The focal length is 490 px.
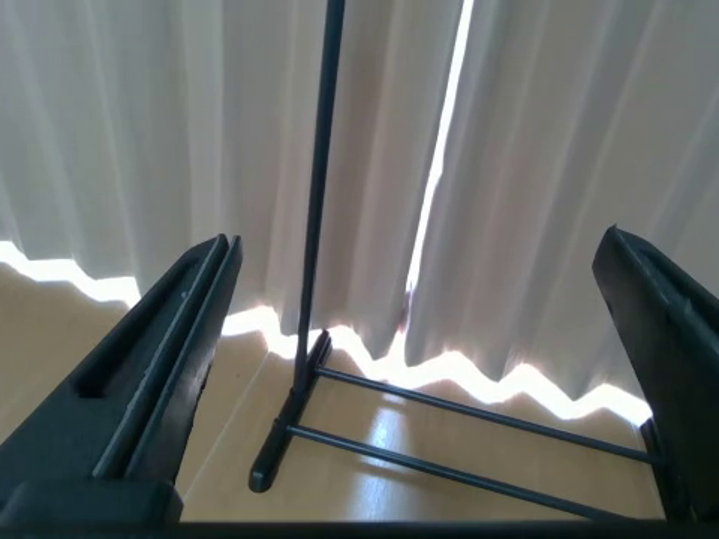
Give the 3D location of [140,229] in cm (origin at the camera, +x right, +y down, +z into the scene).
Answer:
(-49.6, -9.1, 113.9)

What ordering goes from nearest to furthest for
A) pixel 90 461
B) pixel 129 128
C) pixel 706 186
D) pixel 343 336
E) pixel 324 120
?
1. pixel 90 461
2. pixel 324 120
3. pixel 706 186
4. pixel 129 128
5. pixel 343 336

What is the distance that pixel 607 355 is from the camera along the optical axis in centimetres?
102.1

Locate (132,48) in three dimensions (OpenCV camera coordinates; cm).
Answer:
(-41.9, -41.1, 92.7)

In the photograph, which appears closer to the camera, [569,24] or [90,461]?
[90,461]

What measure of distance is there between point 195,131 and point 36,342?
58.7 cm

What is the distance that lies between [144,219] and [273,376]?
1.503 feet

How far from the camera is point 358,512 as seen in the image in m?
0.84

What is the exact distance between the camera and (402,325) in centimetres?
109.8

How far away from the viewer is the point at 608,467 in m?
0.96

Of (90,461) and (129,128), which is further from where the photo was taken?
(129,128)

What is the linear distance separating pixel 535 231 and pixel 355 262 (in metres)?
0.39

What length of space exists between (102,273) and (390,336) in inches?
29.23

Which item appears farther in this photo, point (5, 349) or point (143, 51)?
point (5, 349)

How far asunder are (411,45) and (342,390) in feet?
2.27

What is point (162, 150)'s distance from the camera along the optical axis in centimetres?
103.9

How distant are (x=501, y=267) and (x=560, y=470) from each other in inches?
16.54

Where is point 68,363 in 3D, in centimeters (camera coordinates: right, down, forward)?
(-61.3, 19.8, 106.1)

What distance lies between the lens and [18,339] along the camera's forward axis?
1.11 meters

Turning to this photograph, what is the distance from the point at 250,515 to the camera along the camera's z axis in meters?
0.82

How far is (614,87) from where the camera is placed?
0.77m

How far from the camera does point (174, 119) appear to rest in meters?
1.00

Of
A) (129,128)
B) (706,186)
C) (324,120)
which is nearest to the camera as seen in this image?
(324,120)
